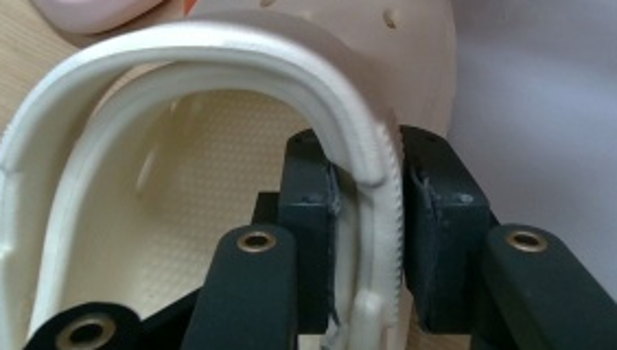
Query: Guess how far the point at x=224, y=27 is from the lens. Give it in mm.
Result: About 77mm.
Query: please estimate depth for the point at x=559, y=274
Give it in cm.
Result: I'd say 6.3cm.
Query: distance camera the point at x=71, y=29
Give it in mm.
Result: Around 264mm.
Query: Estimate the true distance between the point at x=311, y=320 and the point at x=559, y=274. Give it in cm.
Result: About 3.7cm, straight-line.
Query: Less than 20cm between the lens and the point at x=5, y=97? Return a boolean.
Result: false
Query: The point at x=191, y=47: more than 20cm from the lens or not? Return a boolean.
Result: false
